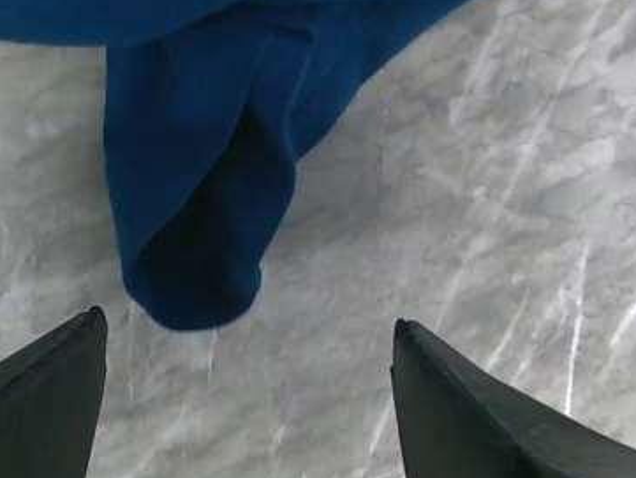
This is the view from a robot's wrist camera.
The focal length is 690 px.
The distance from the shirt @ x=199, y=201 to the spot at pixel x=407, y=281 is 3 in.
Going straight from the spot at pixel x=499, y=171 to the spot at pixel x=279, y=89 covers 3 in.
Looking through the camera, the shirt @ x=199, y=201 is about 7 in away.
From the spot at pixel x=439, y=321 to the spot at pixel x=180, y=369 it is 3 in.
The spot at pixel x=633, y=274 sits 10 in from the camera.
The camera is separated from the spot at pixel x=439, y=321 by 9 in.
